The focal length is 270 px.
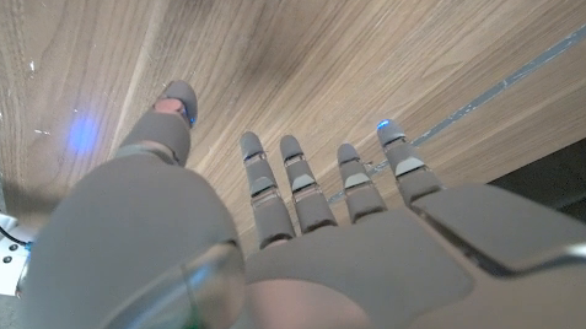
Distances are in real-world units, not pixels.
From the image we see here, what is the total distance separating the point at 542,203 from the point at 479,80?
301 mm

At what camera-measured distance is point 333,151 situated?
39.1cm

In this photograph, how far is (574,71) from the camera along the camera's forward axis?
34.7 cm

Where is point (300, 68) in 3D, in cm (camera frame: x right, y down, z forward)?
(0.5, -8.5, 26.4)

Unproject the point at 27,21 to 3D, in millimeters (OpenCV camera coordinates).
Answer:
(-196, -97, 178)

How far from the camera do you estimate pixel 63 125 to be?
259 mm

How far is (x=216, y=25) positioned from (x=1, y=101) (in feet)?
0.701

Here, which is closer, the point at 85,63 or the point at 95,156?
the point at 85,63

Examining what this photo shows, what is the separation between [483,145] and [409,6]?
0.298 meters

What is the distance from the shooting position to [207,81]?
25.4cm

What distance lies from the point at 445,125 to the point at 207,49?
322 mm

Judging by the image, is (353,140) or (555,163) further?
(555,163)

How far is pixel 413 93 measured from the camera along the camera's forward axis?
1.072ft

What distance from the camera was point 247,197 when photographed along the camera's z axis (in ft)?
1.496

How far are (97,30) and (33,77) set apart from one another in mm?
81

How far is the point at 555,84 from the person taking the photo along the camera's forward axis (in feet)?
1.183

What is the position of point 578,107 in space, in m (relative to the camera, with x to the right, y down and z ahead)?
(0.371, -0.070, 0.409)

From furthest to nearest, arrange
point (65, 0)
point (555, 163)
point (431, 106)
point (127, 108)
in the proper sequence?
1. point (555, 163)
2. point (431, 106)
3. point (127, 108)
4. point (65, 0)

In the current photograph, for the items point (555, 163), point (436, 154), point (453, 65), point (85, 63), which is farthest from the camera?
point (555, 163)

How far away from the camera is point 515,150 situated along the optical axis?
481 mm

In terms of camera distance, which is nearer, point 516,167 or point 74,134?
point 74,134

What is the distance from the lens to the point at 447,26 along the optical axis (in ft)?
0.856

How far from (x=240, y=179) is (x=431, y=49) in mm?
279
